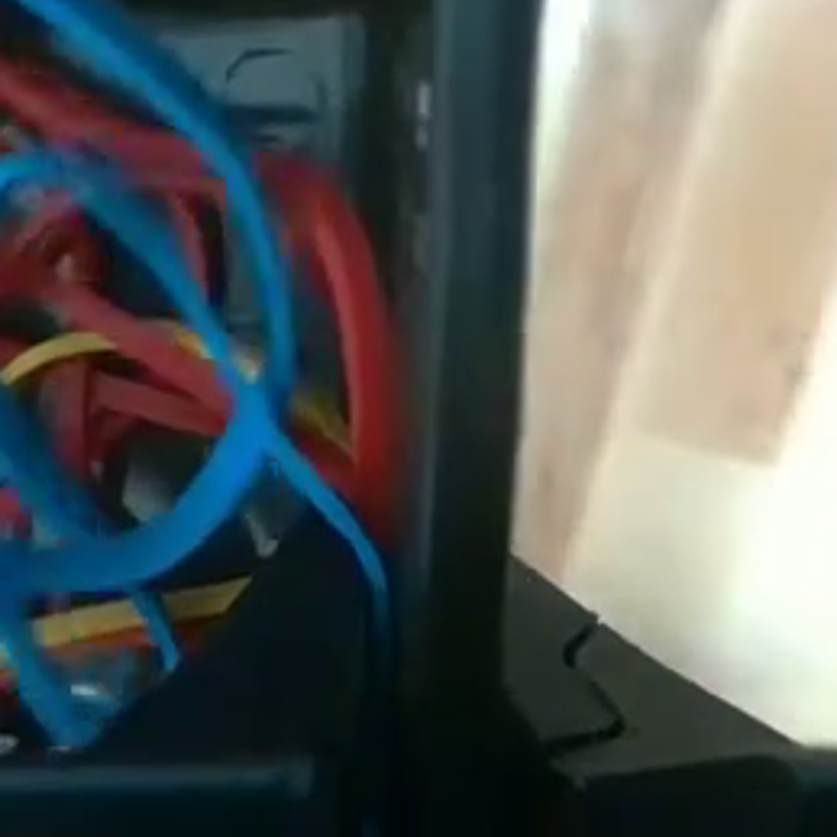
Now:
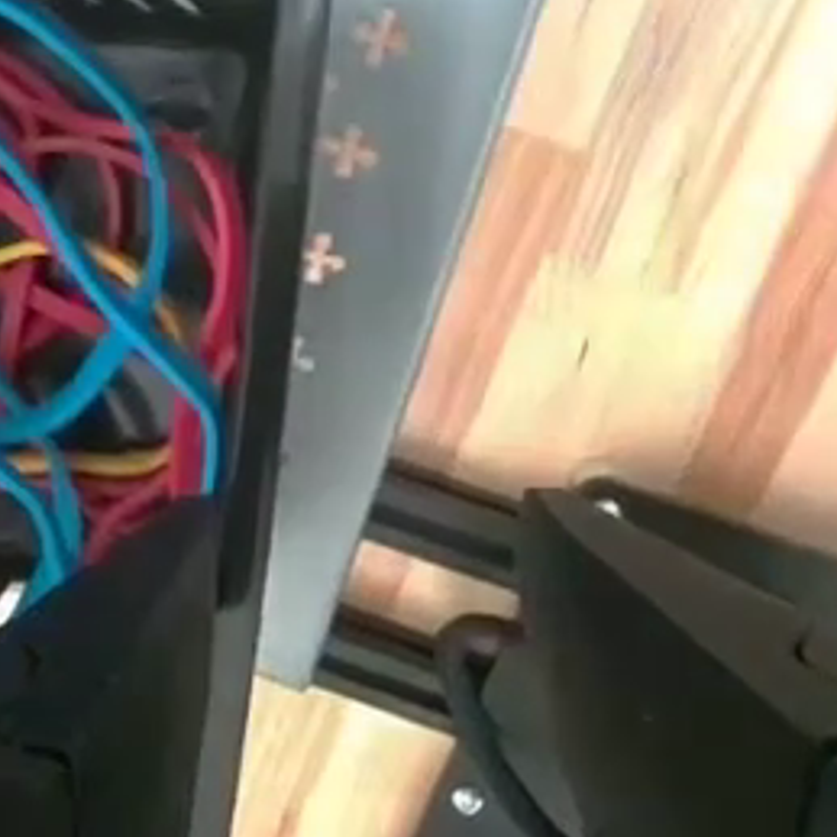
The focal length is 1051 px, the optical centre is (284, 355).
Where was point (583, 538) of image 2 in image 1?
on the gripper
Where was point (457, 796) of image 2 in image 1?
out of view
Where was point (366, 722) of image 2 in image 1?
out of view
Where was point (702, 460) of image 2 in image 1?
hidden
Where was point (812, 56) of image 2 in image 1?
hidden
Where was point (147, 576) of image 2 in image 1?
on the gripper
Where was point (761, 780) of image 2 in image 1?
on the gripper
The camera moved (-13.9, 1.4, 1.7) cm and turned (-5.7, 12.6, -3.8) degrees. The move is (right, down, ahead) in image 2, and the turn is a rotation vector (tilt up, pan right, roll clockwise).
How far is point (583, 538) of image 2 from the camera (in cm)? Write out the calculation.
Match in image 1: it moves with the camera, so can't triangulate
Estimated depth ≈ 9.2 cm
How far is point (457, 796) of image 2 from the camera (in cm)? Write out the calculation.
Match in image 1: out of view, so can't triangulate
Estimated depth ≈ 34.3 cm
